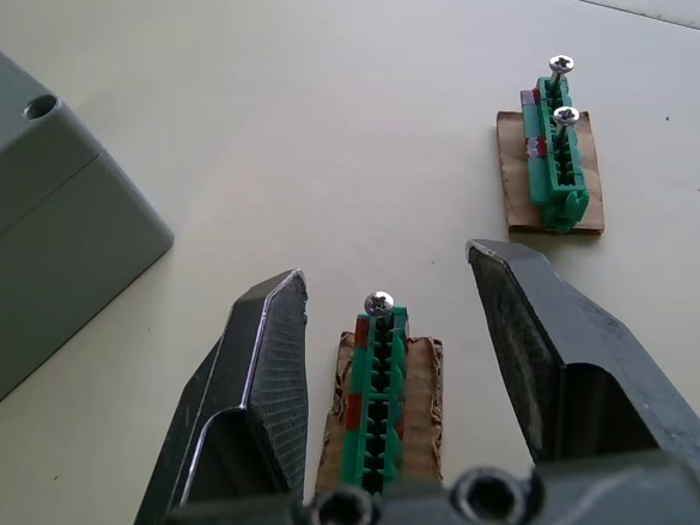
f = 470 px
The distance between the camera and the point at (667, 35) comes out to 16.9 cm.
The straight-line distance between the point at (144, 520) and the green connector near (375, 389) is 6.1 cm.
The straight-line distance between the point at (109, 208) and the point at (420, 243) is 8.9 cm.
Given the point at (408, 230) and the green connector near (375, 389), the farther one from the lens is the point at (408, 230).
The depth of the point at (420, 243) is 14.2 cm.
